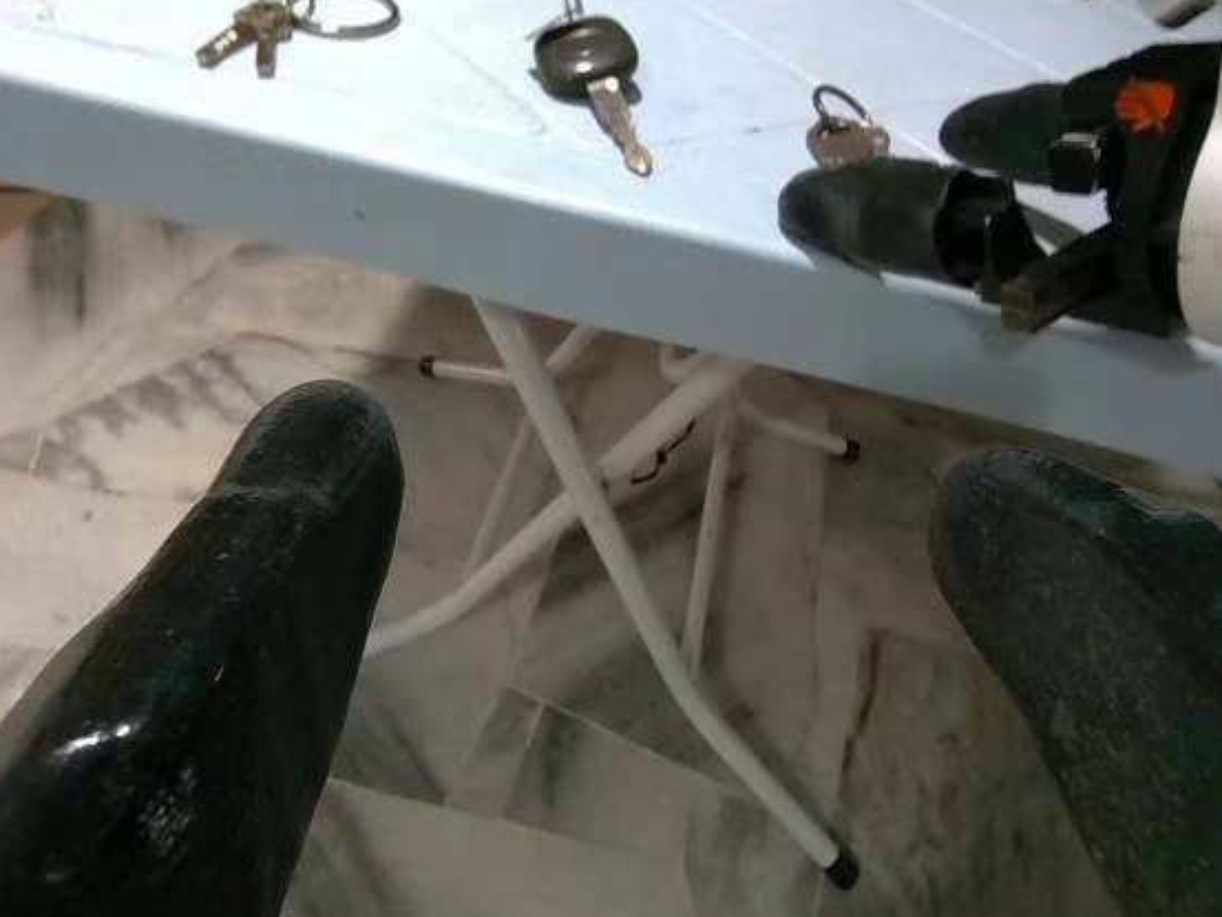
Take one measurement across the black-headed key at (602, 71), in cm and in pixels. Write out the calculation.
Real size ≈ 2.8 cm
Edges: (572, 98), (633, 44)
Apparent size = √((633 − 572)² + (98 − 44)²) = 81 px
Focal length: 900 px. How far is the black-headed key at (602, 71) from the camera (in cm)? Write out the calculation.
Depth = focal length × real size ÷ apparent size = 900 × 2.8 ÷ 81 = 31.1 cm
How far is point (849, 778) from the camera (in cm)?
88.0
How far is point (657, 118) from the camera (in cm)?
29.6
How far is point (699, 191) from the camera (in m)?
0.268
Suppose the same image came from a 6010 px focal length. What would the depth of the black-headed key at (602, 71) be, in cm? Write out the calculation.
Depth = focal length × real size ÷ apparent size = 6010 × 2.8 ÷ 81 = 207.8 cm
